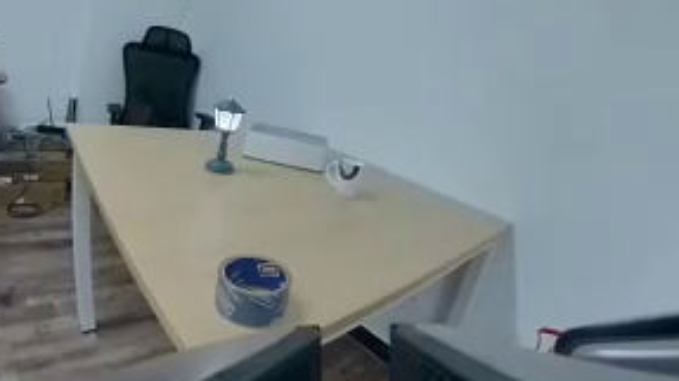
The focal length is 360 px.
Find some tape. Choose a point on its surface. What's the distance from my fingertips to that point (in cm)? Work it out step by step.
Where the fingertips would meet: at (373, 308), depth ≈ 11.0 cm
Tape: at (237, 306), depth ≈ 36.8 cm
Ahead = object depth - fingertip depth = 36.8 - 11.0 = 25.8 cm
Right of the fingertips ≈ -13.1 cm
Down from the fingertips ≈ 12.8 cm
Total distance = sqrt(ahead^2 + right^2 + down^2) = sqrt(25.8^2 + (-13.1)^2 + 12.8^2) = 31.6 cm
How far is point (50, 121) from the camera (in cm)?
185.6
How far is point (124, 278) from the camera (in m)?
1.38
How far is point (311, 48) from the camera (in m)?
1.65
